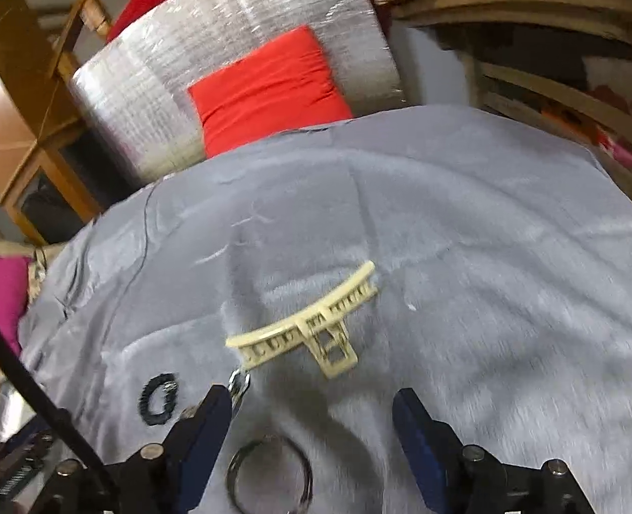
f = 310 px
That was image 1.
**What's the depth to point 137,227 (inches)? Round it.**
24 inches

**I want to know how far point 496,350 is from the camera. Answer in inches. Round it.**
7 inches

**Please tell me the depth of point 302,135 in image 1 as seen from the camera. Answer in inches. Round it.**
26 inches

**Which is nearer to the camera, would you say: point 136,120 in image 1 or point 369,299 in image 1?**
Point 369,299 in image 1

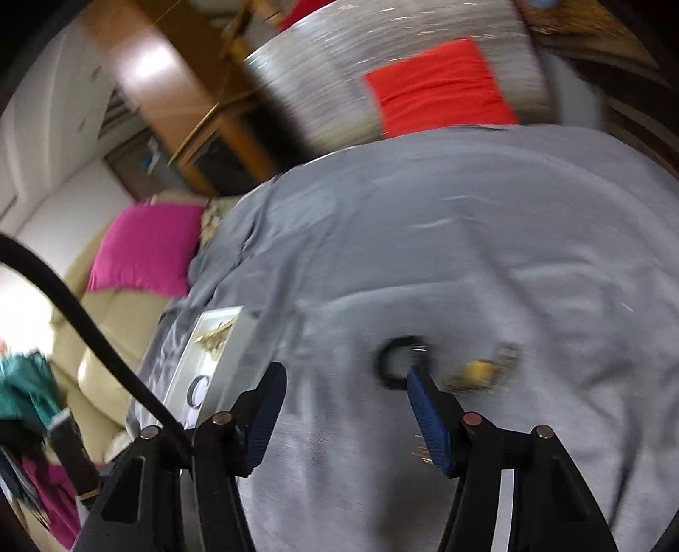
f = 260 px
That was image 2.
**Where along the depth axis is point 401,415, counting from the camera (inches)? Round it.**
8 inches

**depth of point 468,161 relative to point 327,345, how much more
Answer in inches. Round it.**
4 inches

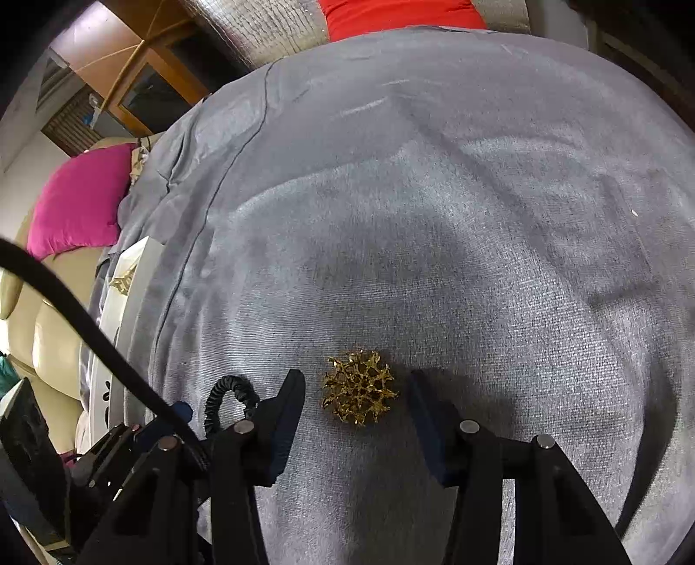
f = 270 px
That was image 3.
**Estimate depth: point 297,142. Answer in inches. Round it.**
10 inches

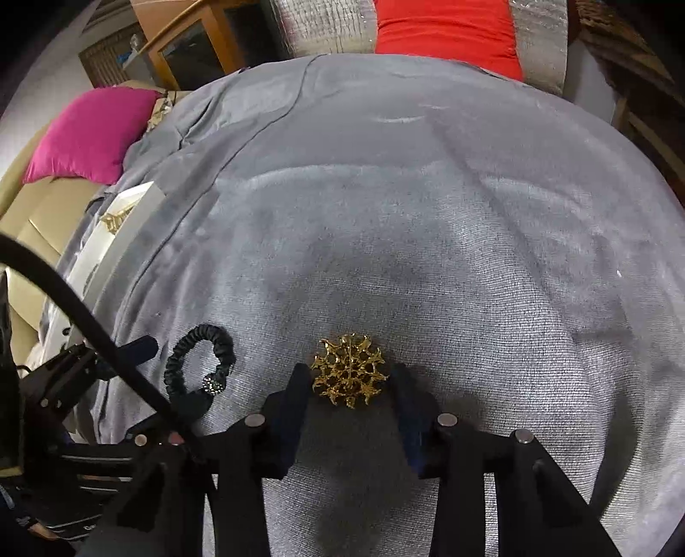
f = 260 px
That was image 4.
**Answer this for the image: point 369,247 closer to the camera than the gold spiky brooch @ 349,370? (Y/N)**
N

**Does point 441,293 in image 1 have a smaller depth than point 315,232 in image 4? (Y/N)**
N

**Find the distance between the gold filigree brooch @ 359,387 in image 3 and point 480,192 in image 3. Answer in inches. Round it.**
5 inches

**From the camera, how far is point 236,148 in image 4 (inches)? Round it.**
12 inches

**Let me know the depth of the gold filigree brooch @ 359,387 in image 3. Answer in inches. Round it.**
5 inches

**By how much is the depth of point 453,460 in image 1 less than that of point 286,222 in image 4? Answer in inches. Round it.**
5 inches

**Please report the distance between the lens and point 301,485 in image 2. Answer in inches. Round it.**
8 inches

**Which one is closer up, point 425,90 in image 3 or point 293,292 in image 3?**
Point 293,292 in image 3

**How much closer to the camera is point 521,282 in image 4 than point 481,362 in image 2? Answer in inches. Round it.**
3 inches

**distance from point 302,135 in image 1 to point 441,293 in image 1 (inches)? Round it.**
21 inches

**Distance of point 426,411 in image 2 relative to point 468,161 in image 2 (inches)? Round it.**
19 inches

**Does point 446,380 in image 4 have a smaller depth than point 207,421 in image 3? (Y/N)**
Y

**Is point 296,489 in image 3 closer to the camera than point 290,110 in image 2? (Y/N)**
Y

